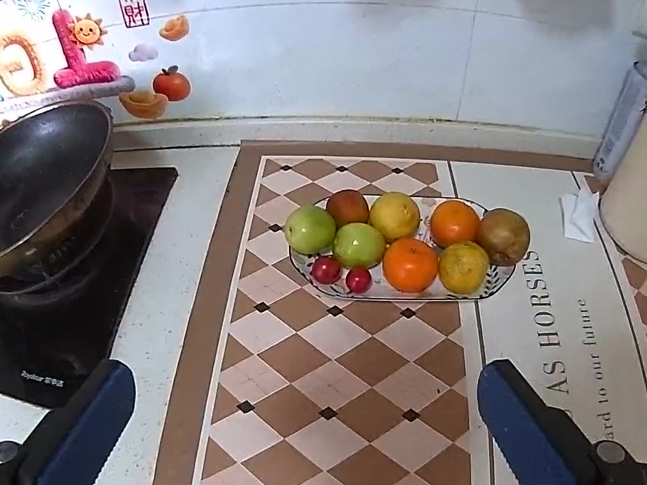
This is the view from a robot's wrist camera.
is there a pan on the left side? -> Yes, a dark pan sits on the black cooktop at the left.
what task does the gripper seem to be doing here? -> Probably picking or placing fruit
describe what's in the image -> A kitchen counter with a patterned mat holding a plate of assorted fruit, a dark pan on a black cooktop to the left, stickers on the tiled wall, and two dark gripper fingers at the bottom edges.
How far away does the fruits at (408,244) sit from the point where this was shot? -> The camera is 45.8 cm from the fruits at (408,244).
